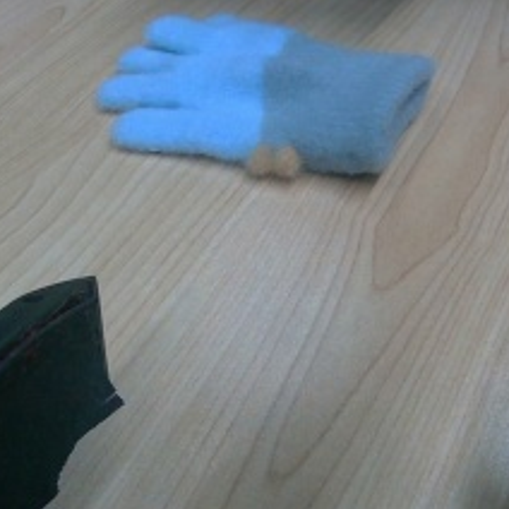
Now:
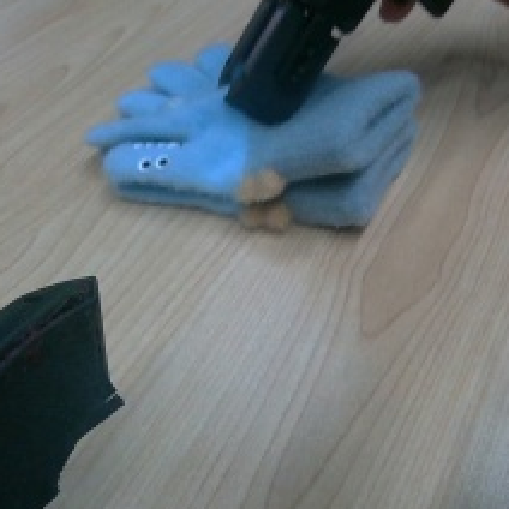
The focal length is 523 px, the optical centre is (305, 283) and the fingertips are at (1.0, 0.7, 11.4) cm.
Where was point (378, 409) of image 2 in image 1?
[390, 364]
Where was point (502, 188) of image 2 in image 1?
out of view
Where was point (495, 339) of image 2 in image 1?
out of view
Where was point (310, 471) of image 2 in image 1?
[318, 427]
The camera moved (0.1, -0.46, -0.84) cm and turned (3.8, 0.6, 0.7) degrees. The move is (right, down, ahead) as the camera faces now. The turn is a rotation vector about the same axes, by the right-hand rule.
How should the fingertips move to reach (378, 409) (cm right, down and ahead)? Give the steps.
Match in image 1: (390, 364)
Lens distortion: small
Without the rotation = (390, 364) rotated by (-3.8, -0.6, -0.7) degrees = (387, 399)
Shift in y = 399 - 409 = -10 px
Pixels from centre = 399 - 283 = 116 px
Depth = (focal length × move down - pixels from centre × move ahead) / shift = (523 × (-0.46) - 116 × (-0.84)) / (-10) = (-240.58 - (-97.44)) / (-10) = -143.14 / (-10) = 14.3 cm
Right of the camera = (x - centre x) × depth / focal length = (378 - 305) × 14.3 / 523 = 2.0 cm
Down from the camera = (y - centre y) × depth / focal length = (409 - 283) × 14.3 / 523 = 3.4 cm
Offset = (right, down, depth) - fingertips = (2.0, 3.4, 14.3) - (1.0, 0.7, 11.4) = (1.0, 2.7, 2.9) cm
Would closing now pinch that exact spot? no
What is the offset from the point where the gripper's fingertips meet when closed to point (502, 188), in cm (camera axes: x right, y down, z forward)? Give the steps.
Match in image 1: out of view, so can't triangulate
Depth ≈ 19.6 cm
Right of the camera = (x - centre x) × depth / focal length = (502 - 305) × 19.6 / 523 = 7.4 cm
Down from the camera = (y - centre y) × depth / focal length = (188 - 283) × 19.6 / 523 = -3.6 cm
Offset = (right, down, depth) - fingertips = (7.4, -3.6, 19.6) - (1.0, 0.7, 11.4) = (6.4, -4.3, 8.2) cm
Would closing now pinch that exact spot? no
